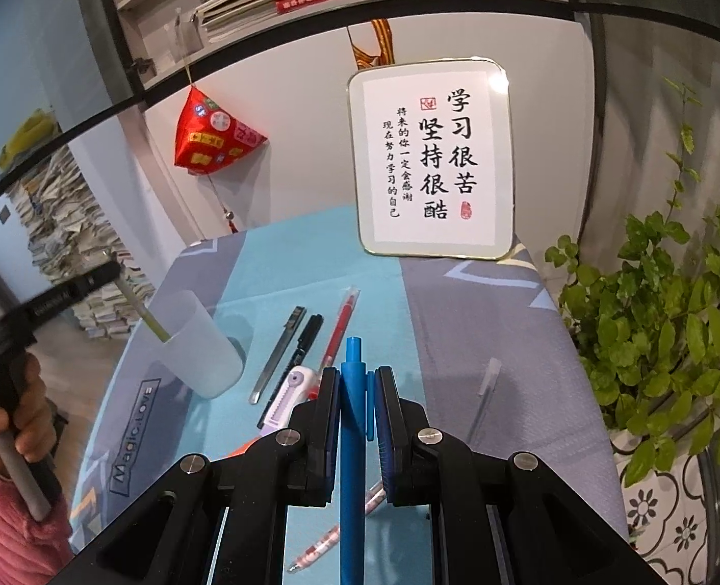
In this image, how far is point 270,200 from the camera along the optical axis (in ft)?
2.381

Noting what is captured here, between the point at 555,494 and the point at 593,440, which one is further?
the point at 593,440

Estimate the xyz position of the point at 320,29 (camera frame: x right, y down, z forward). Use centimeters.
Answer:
(-7.5, -52.0, 45.8)

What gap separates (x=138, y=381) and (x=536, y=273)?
51.8 centimetres

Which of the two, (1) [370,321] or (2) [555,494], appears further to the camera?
(1) [370,321]

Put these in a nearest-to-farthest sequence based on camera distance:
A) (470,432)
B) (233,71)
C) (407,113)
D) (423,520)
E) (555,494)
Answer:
(555,494) < (423,520) < (470,432) < (407,113) < (233,71)

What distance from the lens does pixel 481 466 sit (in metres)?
0.070

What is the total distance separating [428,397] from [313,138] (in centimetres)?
57.6

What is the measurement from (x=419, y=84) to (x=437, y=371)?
31.2 centimetres

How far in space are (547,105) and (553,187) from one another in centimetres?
22.0

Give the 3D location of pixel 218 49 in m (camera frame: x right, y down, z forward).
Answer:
(-0.298, -0.519, 0.469)

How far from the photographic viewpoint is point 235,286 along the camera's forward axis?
42.8 centimetres

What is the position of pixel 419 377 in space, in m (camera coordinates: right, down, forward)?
(0.053, 0.075, 0.269)

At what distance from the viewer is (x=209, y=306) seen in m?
0.410

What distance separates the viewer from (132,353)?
0.377 m

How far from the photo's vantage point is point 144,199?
64.0 centimetres

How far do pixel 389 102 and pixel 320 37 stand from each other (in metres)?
0.319

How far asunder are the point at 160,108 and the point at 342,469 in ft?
2.623

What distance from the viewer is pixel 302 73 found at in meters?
0.510

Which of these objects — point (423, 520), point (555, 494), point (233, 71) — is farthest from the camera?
point (233, 71)

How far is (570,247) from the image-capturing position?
0.526m

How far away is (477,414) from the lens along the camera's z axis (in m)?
0.231

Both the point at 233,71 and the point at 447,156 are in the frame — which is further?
the point at 233,71
